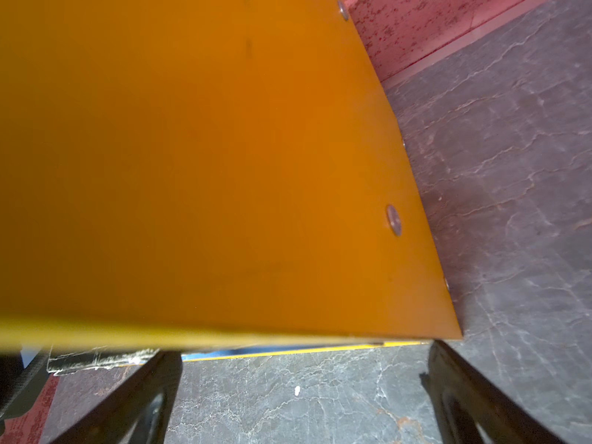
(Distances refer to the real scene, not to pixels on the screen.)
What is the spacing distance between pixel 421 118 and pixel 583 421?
0.749 ft

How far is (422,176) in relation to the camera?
0.742ft

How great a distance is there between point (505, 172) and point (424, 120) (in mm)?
87

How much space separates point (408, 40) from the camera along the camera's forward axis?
26.9 cm

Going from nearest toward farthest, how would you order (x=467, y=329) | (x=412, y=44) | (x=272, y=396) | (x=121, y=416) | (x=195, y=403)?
(x=121, y=416), (x=467, y=329), (x=272, y=396), (x=412, y=44), (x=195, y=403)

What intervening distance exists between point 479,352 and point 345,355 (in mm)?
100

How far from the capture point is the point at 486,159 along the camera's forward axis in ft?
0.652

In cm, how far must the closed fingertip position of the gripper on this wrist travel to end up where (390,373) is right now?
13.7

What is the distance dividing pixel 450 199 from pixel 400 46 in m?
0.182

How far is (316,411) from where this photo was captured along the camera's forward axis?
21.9 centimetres

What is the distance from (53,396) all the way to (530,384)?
34.37 inches

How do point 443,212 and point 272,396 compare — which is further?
point 272,396

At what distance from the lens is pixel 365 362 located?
0.682 ft

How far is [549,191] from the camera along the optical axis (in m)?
0.169

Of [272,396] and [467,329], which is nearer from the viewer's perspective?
[467,329]

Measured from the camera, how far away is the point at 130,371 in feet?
1.348

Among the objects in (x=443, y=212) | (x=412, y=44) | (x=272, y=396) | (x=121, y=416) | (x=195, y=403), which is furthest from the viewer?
(x=195, y=403)

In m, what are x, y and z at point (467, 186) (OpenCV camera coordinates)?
(0.141, -0.028, 0.201)

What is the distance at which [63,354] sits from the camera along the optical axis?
0.162 metres

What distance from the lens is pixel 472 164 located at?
204 millimetres

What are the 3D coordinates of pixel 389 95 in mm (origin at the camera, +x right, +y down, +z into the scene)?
(106, -135, 277)

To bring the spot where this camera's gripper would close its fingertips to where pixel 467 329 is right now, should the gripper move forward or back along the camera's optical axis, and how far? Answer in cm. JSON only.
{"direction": "forward", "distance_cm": 7.9}

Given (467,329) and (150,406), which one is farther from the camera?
(467,329)

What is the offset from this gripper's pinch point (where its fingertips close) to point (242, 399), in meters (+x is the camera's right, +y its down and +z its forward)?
(-0.057, 0.127, 0.173)

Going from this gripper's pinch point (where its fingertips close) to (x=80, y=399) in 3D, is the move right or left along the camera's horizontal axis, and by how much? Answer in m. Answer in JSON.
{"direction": "left", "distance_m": 0.404}

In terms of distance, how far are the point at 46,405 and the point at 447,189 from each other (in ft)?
2.915

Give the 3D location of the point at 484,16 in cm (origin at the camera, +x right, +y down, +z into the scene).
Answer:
(19.7, -20.0, 24.9)
